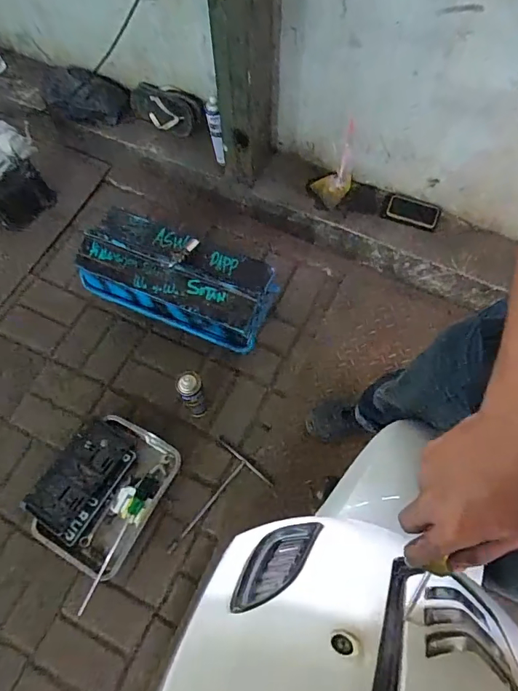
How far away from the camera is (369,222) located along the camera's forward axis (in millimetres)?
1367

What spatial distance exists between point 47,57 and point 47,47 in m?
0.043

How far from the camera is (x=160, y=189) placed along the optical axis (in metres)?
1.560

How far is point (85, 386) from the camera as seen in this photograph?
126.9 cm

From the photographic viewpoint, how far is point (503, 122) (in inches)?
41.62

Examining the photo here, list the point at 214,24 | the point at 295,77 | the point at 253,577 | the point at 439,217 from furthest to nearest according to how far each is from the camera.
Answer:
the point at 439,217
the point at 295,77
the point at 214,24
the point at 253,577

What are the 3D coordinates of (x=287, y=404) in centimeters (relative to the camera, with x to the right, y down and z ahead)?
(8.2, 17.3, 128.8)

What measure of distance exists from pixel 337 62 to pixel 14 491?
138.5 centimetres

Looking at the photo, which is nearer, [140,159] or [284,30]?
[284,30]

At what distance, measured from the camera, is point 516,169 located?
1.069m

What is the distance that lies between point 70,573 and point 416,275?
1.262 meters

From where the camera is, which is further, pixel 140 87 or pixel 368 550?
pixel 140 87

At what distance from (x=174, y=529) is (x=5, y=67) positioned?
1.732 metres

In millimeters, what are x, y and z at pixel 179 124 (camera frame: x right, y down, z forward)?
(-258, -718, 1430)

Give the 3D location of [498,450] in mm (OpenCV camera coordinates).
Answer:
(163, 72, 300)

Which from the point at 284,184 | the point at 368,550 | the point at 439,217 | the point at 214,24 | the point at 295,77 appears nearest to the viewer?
the point at 368,550

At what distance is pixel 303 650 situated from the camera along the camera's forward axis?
1.121 feet

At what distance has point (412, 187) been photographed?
1.297 metres

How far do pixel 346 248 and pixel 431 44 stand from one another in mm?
566

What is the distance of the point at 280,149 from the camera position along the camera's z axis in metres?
1.367

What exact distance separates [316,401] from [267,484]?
27.5cm

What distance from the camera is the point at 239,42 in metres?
1.078

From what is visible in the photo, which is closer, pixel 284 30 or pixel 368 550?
pixel 368 550
